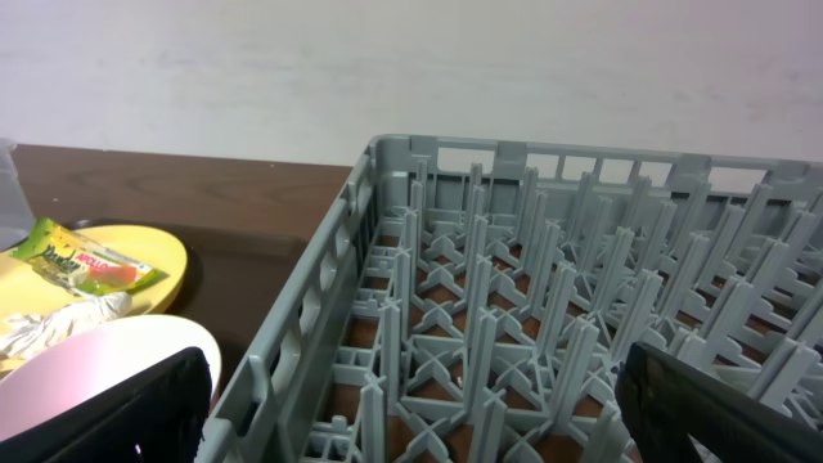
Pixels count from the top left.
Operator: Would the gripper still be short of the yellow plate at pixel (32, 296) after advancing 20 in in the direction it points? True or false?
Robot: False.
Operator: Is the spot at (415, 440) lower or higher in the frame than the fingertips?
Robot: Lower.
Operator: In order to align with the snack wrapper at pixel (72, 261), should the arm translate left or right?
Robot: left
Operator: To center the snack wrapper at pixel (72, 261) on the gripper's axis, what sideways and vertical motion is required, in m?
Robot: 0.305 to the left / 0.111 down
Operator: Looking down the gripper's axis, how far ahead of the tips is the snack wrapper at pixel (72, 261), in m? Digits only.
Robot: 0.254
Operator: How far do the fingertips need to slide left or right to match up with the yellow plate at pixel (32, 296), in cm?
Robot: 31.8 to the left
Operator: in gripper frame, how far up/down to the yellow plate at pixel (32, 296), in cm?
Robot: 12.5 down
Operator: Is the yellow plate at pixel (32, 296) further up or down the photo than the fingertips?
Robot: Up.
